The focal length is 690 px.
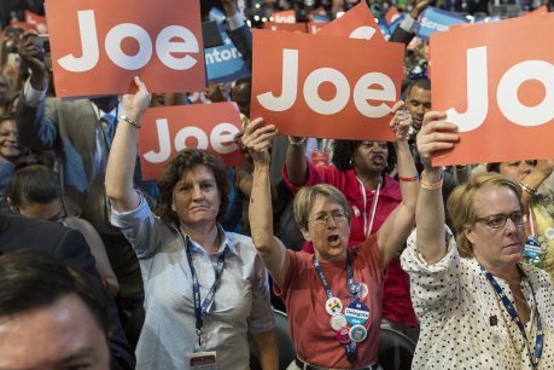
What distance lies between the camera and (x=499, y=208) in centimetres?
237

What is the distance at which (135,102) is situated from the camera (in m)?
3.04

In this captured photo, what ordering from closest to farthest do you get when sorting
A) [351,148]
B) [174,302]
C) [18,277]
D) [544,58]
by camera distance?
[18,277]
[544,58]
[174,302]
[351,148]

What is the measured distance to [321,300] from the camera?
2807 millimetres

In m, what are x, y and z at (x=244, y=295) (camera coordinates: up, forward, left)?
(-0.46, 2.88, 0.13)

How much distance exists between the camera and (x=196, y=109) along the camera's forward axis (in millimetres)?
3745

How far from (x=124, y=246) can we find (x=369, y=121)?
1.65 metres

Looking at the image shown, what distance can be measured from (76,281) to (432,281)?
1.23 metres

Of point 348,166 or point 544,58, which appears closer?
point 544,58

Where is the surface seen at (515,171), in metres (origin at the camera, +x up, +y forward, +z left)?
(0.08, 3.77, -1.34)

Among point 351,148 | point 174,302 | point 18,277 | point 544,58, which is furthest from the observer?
point 351,148

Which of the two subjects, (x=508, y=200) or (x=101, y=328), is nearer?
(x=101, y=328)

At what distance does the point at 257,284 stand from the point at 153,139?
1132 mm

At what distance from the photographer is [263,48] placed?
3.06m

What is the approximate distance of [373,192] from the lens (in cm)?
359

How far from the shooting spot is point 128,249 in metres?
3.89

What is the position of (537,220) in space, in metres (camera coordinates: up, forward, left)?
(-0.18, 3.40, -1.32)

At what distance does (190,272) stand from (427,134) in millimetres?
1182

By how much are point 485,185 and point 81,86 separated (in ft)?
6.14

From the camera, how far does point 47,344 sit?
3.98 ft

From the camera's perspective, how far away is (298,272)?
2.90m

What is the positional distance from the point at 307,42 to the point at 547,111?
1.22m
